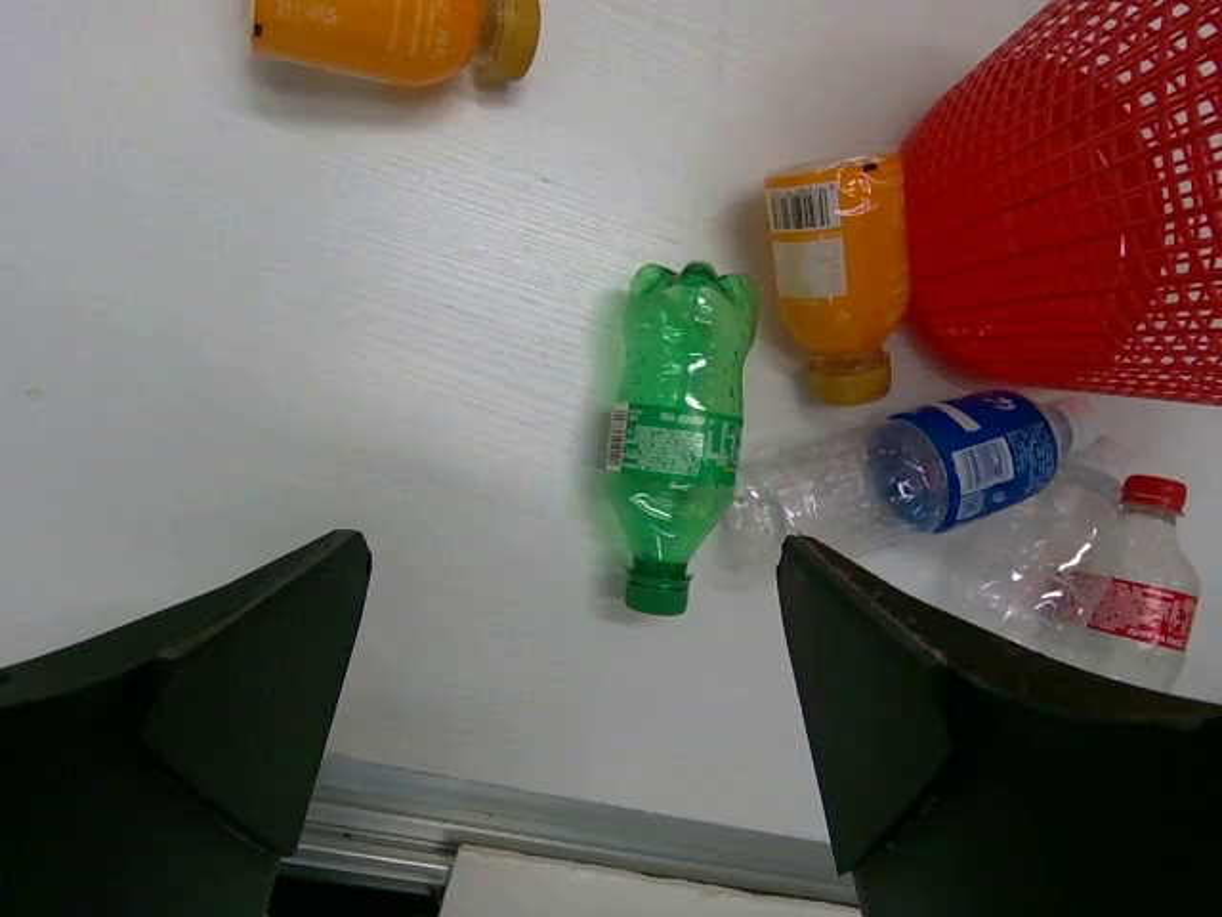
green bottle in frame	Yes.
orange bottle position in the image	(837,258)
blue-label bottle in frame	Yes.
